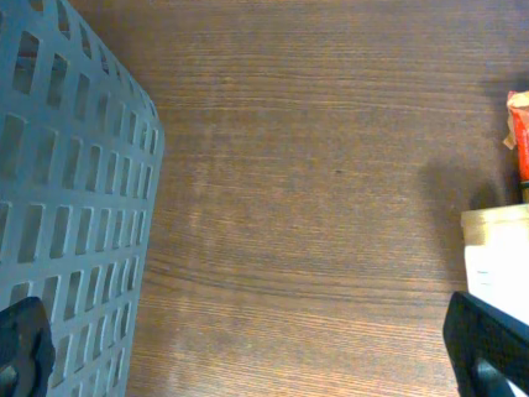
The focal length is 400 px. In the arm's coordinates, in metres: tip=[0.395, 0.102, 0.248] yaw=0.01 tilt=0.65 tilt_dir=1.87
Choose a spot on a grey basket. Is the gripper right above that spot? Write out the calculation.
Grey basket: at (8, 209)
Spot straight below the gripper: (312, 261)
Gap right in the picture ≈ -0.115 m
Gap up in the picture ≈ 0.031 m
Picture right, in the arm's axes = (cos(yaw), sin(yaw)) = (cos(0.01), sin(0.01)) = (1.000, 0.010)
Picture up, in the arm's axes = (-sin(yaw), cos(yaw)) = (-0.010, 1.000)
Move = gap right × picture right + gap up × picture up = -0.115 × (1.000, 0.010) + 0.031 × (-0.010, 1.000) = (-0.115, 0.030) m
Goal = tip + move = (0.395, 0.102) + (-0.115, 0.030) = (0.280, 0.132) m
Distance to move = √((-0.115)² + 0.030²) = 0.119 m
Lined up (within 0.02 m)? 0.119 ≥ 0.02, so no
